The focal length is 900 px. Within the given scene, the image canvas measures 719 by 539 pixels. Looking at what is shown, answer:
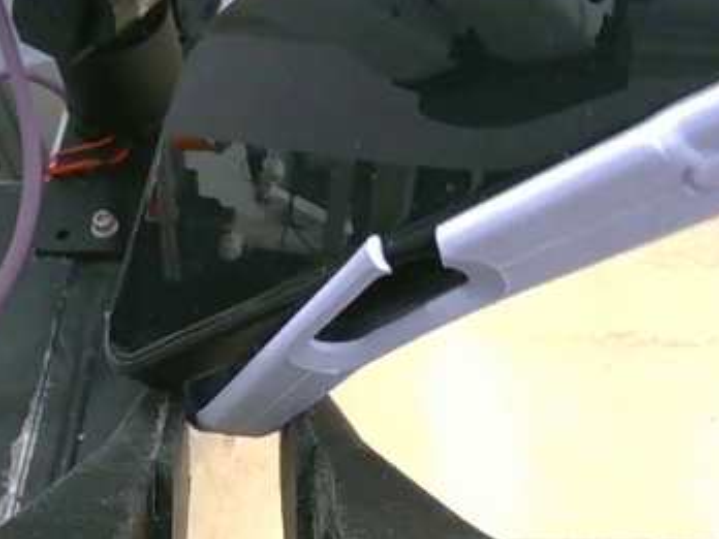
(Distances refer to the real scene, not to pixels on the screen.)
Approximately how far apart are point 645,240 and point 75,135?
0.417 m

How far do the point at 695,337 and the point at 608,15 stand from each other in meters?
0.330

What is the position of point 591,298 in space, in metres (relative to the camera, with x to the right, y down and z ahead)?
(0.098, 0.013, 0.400)

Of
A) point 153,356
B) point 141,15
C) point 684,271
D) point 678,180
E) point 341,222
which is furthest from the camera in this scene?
point 684,271

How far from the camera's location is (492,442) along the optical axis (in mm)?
361

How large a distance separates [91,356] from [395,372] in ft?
0.435

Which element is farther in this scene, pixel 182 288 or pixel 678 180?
pixel 182 288

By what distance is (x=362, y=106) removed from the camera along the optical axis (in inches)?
4.05

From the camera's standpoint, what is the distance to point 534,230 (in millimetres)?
79

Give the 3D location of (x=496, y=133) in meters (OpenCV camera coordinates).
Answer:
(0.012, -0.012, 0.084)

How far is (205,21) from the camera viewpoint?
19.62 inches

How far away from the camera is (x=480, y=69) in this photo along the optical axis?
91 millimetres

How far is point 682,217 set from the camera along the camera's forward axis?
0.250 feet

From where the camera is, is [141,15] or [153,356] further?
[141,15]

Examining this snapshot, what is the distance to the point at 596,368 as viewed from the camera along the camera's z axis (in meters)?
0.379

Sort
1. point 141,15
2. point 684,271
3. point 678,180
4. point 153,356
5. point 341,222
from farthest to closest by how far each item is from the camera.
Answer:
point 684,271, point 141,15, point 153,356, point 341,222, point 678,180

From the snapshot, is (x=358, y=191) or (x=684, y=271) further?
(x=684, y=271)

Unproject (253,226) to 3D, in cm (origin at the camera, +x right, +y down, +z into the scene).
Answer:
(-1.3, -0.5, 11.0)

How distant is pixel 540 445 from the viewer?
360 mm

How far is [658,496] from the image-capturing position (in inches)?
13.62

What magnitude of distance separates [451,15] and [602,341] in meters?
0.307
